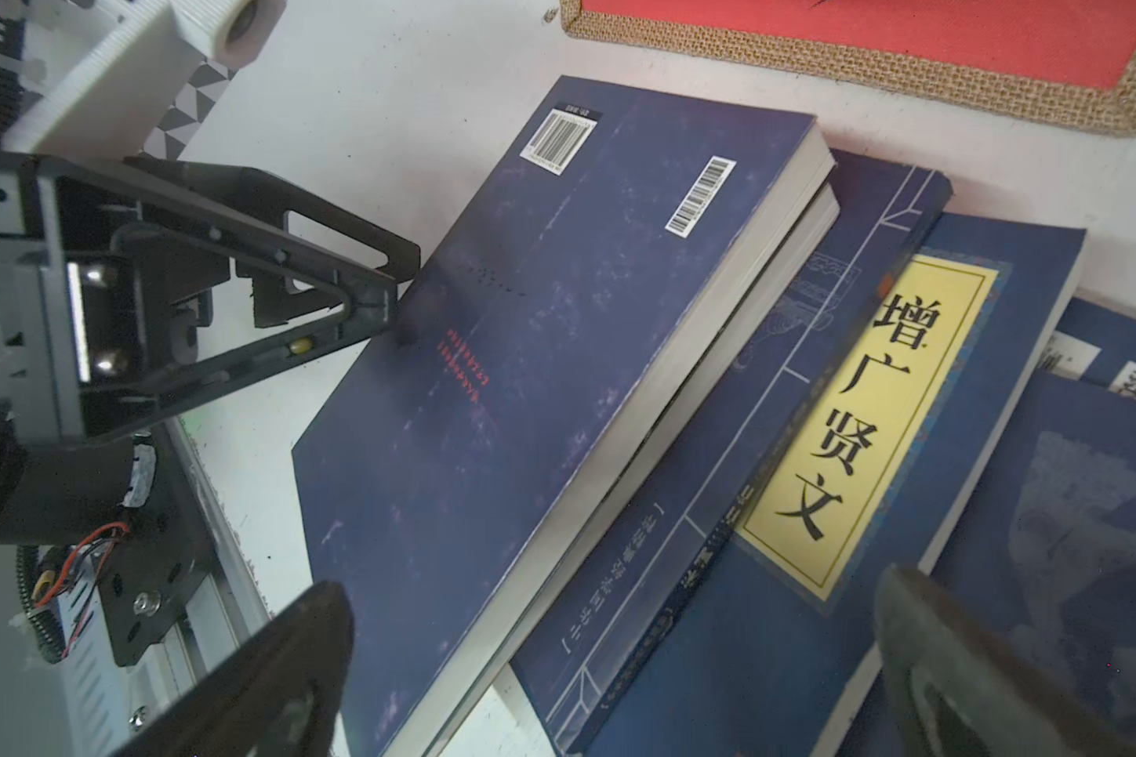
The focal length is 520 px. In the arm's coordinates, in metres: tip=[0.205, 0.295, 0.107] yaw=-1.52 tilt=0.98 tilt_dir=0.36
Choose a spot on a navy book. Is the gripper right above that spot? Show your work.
Navy book: at (756, 680)
Where the gripper would land: (665, 596)
Gap right in the picture ≈ 0.021 m
Gap up in the picture ≈ -0.017 m
Picture right, in the arm's axes = (cos(yaw), sin(yaw)) = (cos(-1.52), sin(-1.52)) = (0.051, -0.999)
Picture up, in the arm's axes = (-sin(yaw), cos(yaw)) = (0.999, 0.051)
Move = gap right × picture right + gap up × picture up = 0.021 × (0.051, -0.999) + (-0.017) × (0.999, 0.051) = (-0.016, -0.022) m
New position = tip + move = (0.205, 0.295) + (-0.016, -0.022) = (0.189, 0.273) m
Length of the move = √((-0.016)² + (-0.022)²) = 0.027 m
Lined up (within 0.02 m)? 0.027 ≥ 0.02, so no
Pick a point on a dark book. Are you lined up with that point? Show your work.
Dark book: at (1107, 350)
Where the gripper would land: (665, 596)
Gap right in the picture ≈ 0.115 m
Gap up in the picture ≈ 0.053 m
Picture right, in the arm's axes = (cos(yaw), sin(yaw)) = (cos(-1.52), sin(-1.52)) = (0.051, -0.999)
Picture up, in the arm's axes = (-sin(yaw), cos(yaw)) = (0.999, 0.051)
Move = gap right × picture right + gap up × picture up = 0.115 × (0.051, -0.999) + 0.053 × (0.999, 0.051) = (0.059, -0.112) m
New position = tip + move = (0.205, 0.295) + (0.059, -0.112) = (0.264, 0.183) m
Length of the move = √(0.059² + (-0.112)²) = 0.127 m
Lined up (within 0.02 m)? 0.127 ≥ 0.02, so no
